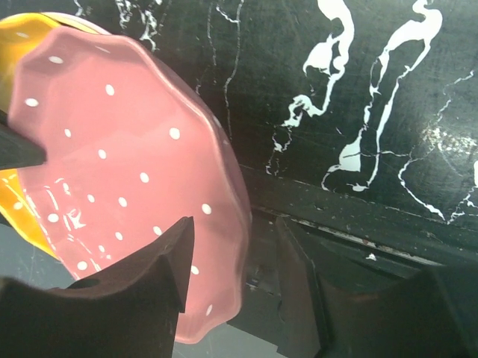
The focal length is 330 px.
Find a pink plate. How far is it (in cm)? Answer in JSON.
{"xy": [140, 169], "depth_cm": 19.5}
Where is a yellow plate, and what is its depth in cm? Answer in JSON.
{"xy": [1, 40], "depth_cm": 21.1}
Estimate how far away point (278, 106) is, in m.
0.202
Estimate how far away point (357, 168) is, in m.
0.199
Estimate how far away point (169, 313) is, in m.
0.099
